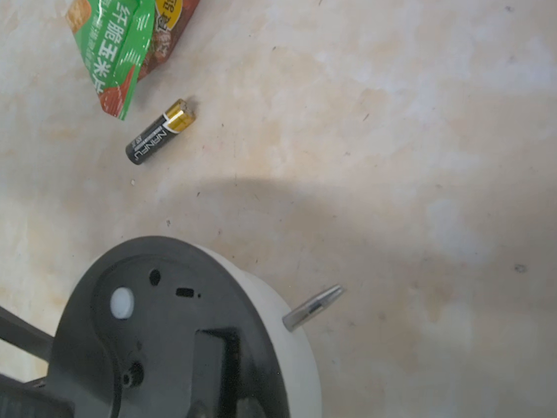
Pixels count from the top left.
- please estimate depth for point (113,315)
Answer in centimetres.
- It's 12.1 centimetres away.
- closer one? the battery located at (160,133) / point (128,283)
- The closer one is point (128,283).
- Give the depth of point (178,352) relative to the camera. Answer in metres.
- Around 0.106 metres.
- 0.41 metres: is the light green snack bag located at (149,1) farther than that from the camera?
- No.
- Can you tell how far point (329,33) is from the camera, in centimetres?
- Around 16.4 centimetres.
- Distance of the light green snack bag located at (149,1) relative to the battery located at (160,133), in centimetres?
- Roughly 6.3 centimetres.
